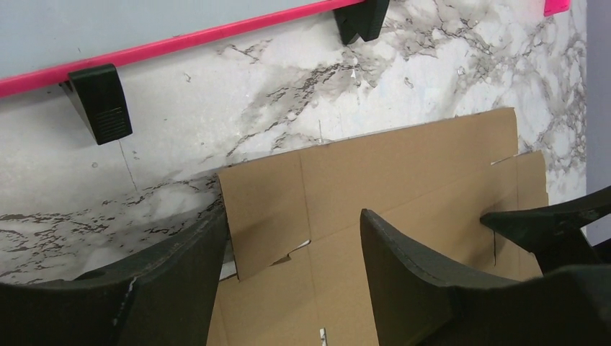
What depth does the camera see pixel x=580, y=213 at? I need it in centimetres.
~29.6 centimetres
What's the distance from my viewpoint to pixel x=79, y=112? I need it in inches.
~4.7 inches
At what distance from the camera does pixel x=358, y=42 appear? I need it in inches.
~8.4 inches
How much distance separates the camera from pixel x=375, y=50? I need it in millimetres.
~223 millimetres
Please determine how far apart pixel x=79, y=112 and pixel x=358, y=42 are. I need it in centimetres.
~16.9 centimetres
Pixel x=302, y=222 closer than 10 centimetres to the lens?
No
